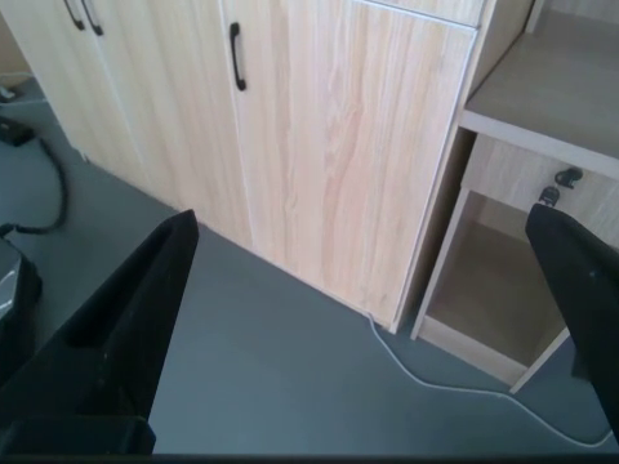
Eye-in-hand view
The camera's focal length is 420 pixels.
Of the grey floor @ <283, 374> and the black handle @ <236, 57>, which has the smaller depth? It's the black handle.
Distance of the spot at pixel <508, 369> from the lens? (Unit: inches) It's 35.8 inches away.
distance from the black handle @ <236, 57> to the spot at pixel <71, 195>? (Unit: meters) Around 0.813 meters.
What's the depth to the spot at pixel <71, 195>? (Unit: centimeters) The spot at pixel <71, 195> sits about 126.2 centimeters away.
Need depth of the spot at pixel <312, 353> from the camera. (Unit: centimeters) Close to 99.5 centimeters.
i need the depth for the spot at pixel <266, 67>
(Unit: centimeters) Roughly 70.7 centimeters.
